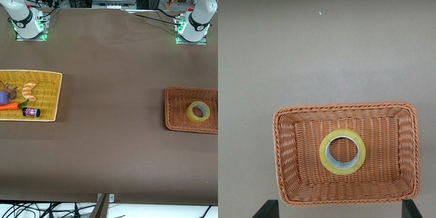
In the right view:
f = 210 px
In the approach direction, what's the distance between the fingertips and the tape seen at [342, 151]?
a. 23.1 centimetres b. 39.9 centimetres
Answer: b
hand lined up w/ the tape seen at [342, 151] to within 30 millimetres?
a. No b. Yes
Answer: a
